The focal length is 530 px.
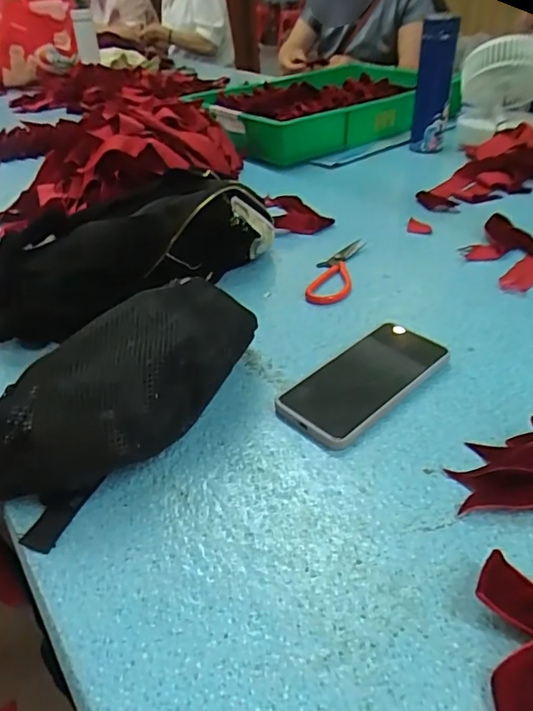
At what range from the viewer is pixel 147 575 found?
34.4cm

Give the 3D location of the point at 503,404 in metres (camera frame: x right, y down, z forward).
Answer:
(0.202, 0.042, 0.449)

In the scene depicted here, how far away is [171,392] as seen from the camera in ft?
1.282

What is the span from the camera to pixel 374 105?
978 millimetres

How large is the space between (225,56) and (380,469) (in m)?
1.943

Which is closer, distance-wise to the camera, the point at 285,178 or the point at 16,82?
the point at 285,178

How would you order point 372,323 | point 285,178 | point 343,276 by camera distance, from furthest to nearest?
point 285,178
point 343,276
point 372,323

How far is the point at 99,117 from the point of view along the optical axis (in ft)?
2.485

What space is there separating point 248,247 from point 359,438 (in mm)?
304

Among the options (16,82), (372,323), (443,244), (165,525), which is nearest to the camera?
(165,525)

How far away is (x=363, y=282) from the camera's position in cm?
62.1

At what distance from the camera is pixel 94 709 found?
283mm

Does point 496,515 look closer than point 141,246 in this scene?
Yes

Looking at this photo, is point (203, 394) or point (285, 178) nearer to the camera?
point (203, 394)

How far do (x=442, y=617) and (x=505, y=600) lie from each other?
3.7cm

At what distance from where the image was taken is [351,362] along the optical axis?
48.7cm

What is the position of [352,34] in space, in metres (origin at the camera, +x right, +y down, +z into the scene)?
(0.240, -0.898, 1.480)

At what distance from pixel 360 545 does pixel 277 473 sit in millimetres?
84

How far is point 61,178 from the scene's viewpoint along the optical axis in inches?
32.71

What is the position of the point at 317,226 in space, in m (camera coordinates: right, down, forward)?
(0.070, -0.180, 0.736)

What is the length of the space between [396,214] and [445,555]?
20.73 inches

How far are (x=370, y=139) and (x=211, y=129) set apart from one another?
36.0 cm

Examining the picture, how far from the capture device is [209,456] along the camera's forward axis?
1.380 ft
